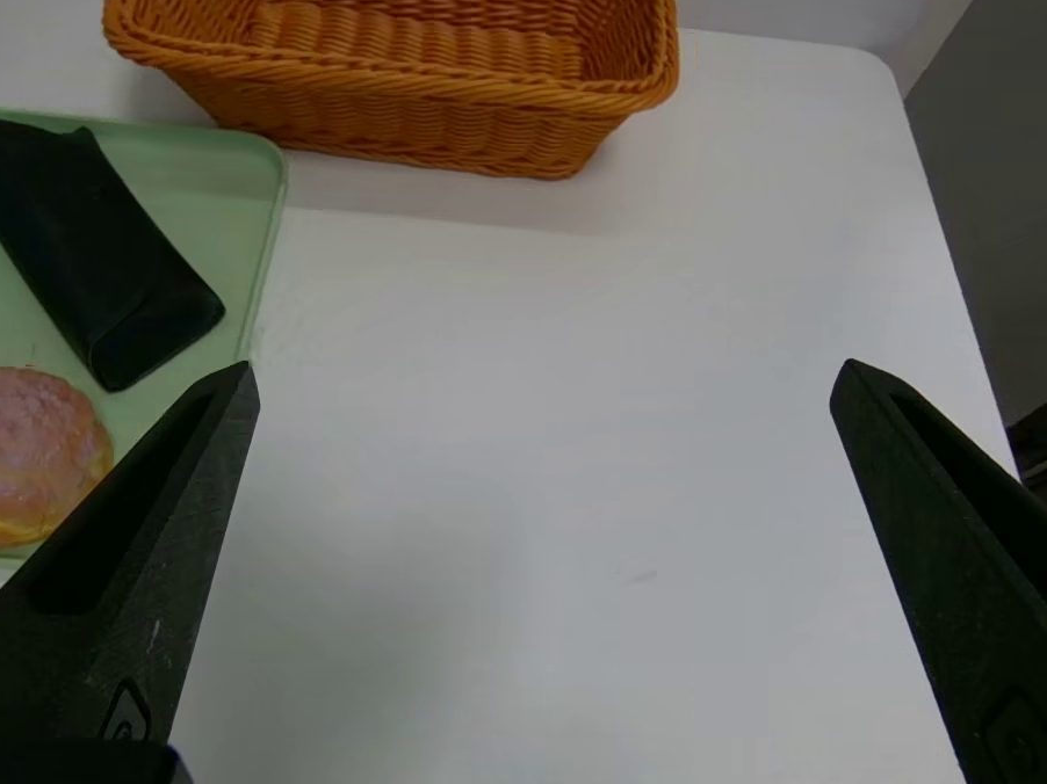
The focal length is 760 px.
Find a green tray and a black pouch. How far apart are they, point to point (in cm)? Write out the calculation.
Green tray: pixel (206, 173), depth ≈ 43.7 cm
Black pouch: pixel (128, 300), depth ≈ 34.8 cm
Offset across the image ≈ 8.8 cm
Depth offset = 43.7 - 34.8 = 8.9 cm
Distance = √(offset across the image² + depth offset²) = √(8.8² + 8.9²) = 12.5 cm
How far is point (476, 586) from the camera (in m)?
0.335
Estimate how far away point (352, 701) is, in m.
0.308
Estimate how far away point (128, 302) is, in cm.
34.8
